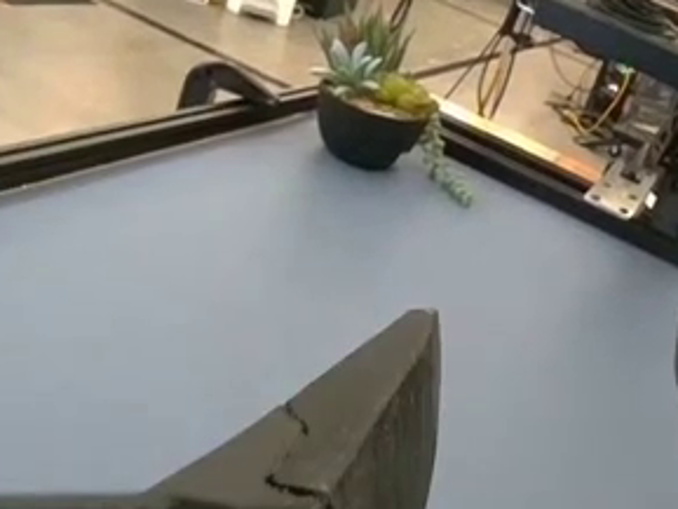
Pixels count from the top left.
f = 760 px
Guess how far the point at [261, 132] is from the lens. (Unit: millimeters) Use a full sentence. The depth of the point at [261, 132] is 687 mm.
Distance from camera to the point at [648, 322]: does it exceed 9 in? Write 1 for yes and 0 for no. 1
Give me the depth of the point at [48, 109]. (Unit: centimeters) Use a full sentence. The point at [48, 109] appears at a camera distance of 269 cm.
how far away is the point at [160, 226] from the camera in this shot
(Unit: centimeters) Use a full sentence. Seen from the camera, the point at [160, 226] lies at a depth of 51 cm.
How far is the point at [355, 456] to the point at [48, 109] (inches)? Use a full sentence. As the crow flies, the point at [355, 456] to the point at [48, 109] is 111 in.
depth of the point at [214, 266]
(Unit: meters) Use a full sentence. The camera is separated from the point at [214, 266] by 0.49 m.
